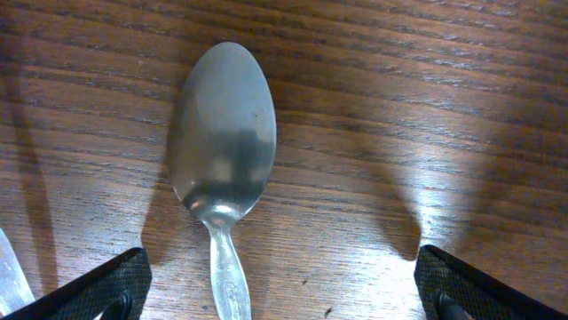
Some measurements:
**Check: the surface at <240, 90> nearer than 3.8 cm to camera? Reply YES or NO.**
NO.

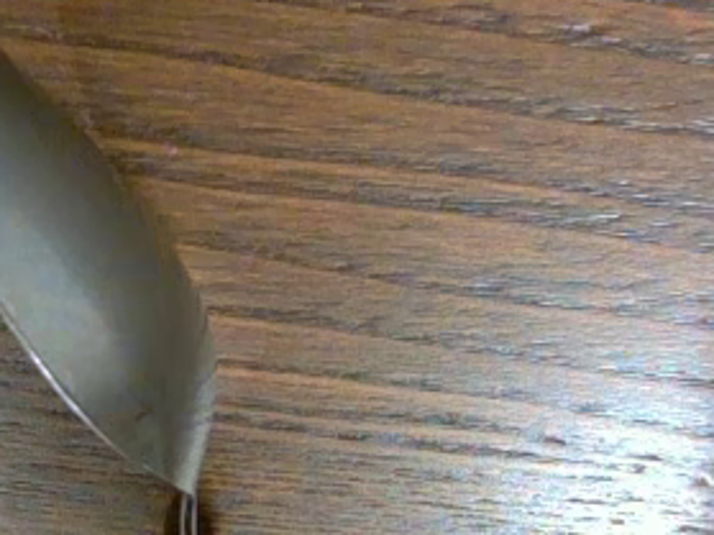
**Check: the surface at <249, 413> nearer than 6 cm to camera? Reply YES or NO.**
NO.

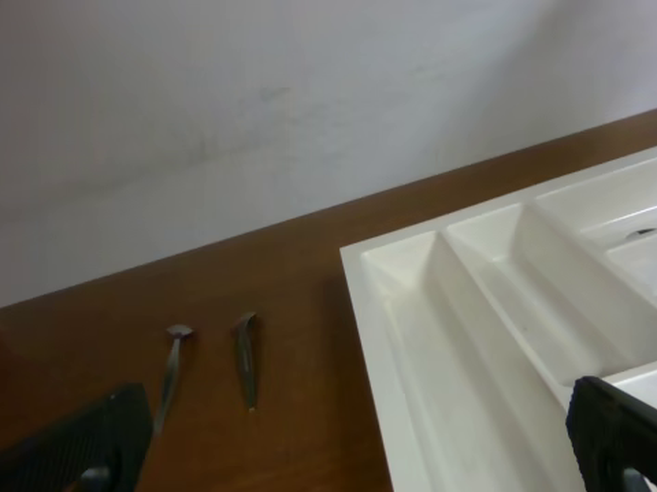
**Check: the surface at <628, 53> nearer than 100 cm to camera? Reply YES or NO.**
YES.

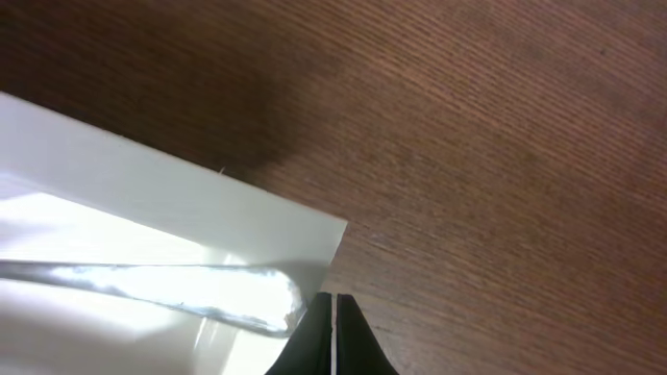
**Check: the surface at <447, 258> nearer than 7 cm to camera? Reply YES or NO.**
NO.

